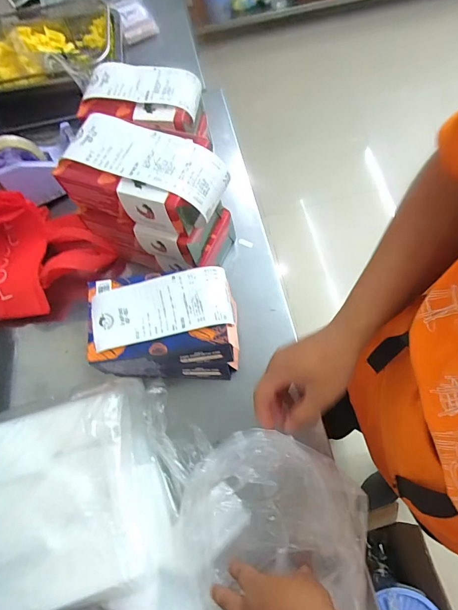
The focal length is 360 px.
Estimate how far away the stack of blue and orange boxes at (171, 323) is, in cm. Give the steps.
Endpoints: (88, 323), (237, 323)
True size ≈ 20.7 cm
Apparent size = 237 − 88 = 149 px
Depth = focal length × true size ÷ apparent size = 360 × 20.7 ÷ 149 = 50.0 cm
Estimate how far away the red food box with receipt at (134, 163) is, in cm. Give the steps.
Endpoints: (79, 129), (223, 196)
True size ≈ 20.7 cm
Apparent size = √((223 − 79)² + (196 − 129)²) = 159 px
Depth = focal length × true size ÷ apparent size = 360 × 20.7 ÷ 159 = 46.9 cm
